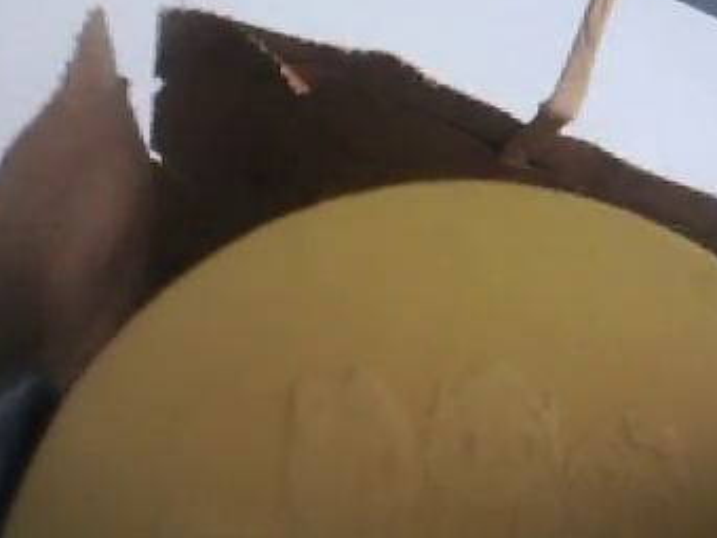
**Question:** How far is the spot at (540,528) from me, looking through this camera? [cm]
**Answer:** about 8.4 cm

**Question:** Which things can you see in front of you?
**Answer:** I can see a round object with raised shapes on it, some torn-edged material behind it, and a pale strip at the top.

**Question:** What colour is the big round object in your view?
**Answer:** It is mustard yellow.

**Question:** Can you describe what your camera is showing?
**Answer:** A large, smooth disc with faint raised shapes on it fills the lower part of the view, with dark, ragged-edged material behind it and a bright pale background above.

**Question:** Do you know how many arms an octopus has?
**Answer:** Eight arms.

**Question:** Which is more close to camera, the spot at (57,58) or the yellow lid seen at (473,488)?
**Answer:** the yellow lid seen at (473,488)

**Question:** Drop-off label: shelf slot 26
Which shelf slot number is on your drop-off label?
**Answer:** Slot 26.

